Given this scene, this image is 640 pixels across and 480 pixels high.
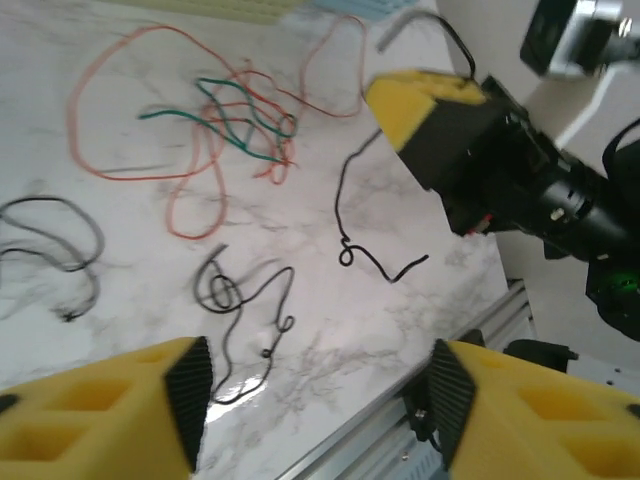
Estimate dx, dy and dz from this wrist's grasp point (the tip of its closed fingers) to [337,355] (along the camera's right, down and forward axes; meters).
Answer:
(0.019, 0.090, 0.306)

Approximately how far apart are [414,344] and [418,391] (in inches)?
2.18

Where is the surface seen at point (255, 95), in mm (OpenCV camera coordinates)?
(-61, -140, 380)

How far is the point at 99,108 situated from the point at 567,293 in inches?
29.73

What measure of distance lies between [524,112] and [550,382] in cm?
19.8

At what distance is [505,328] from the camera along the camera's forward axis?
66.1cm

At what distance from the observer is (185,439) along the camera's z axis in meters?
0.081

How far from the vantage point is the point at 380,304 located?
457mm

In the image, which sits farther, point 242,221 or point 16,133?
point 242,221

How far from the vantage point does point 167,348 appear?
8.4cm

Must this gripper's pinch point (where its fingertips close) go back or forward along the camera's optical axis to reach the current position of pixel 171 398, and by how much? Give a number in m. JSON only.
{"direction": "back", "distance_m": 0.022}

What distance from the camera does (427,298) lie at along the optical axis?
0.521 metres

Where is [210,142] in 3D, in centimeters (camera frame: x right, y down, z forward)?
(-9.4, -8.4, 34.0)

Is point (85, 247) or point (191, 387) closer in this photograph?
point (191, 387)

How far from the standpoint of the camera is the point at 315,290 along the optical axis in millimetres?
395

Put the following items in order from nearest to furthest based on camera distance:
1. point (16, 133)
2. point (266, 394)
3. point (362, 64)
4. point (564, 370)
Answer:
point (16, 133)
point (266, 394)
point (564, 370)
point (362, 64)

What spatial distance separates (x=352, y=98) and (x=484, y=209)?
1.015 feet

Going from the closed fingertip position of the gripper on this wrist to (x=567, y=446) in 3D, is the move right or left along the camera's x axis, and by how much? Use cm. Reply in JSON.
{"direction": "right", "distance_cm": 3.6}

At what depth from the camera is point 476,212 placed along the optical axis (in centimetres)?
21.9

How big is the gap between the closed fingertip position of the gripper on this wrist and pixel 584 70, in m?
0.201

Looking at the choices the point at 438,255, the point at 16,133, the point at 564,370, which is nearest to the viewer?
the point at 16,133

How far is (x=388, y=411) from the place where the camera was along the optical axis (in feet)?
1.435

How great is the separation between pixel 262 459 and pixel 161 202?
22.9 cm

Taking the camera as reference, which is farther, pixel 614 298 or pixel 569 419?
pixel 614 298

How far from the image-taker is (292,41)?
1.393ft

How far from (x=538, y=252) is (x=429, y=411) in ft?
1.336

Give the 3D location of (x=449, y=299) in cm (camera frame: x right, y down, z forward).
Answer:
(18.8, 8.6, 55.7)
